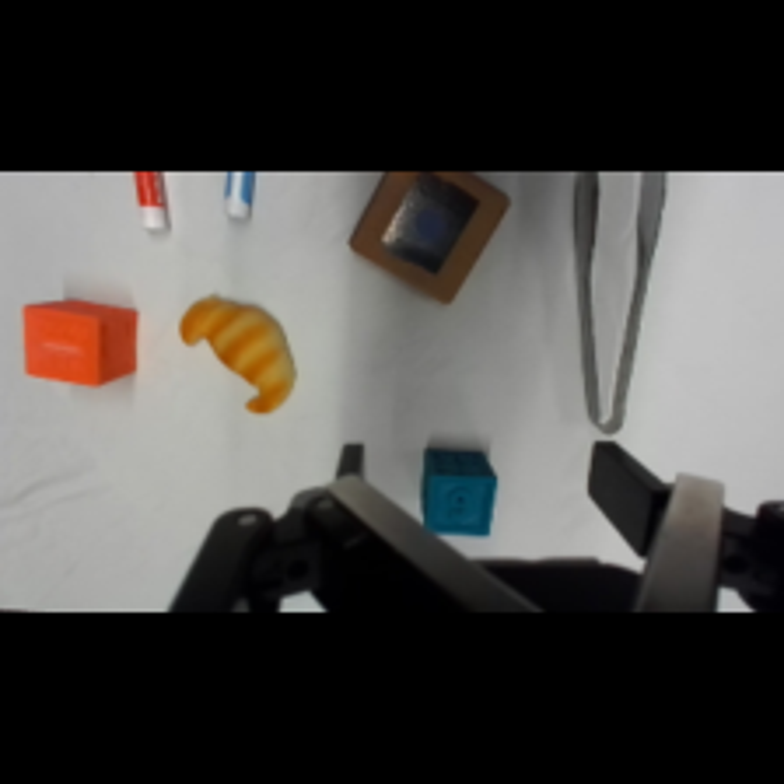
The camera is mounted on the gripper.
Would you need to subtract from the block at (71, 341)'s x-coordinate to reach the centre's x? no
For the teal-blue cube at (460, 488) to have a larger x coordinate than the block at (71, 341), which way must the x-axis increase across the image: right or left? right
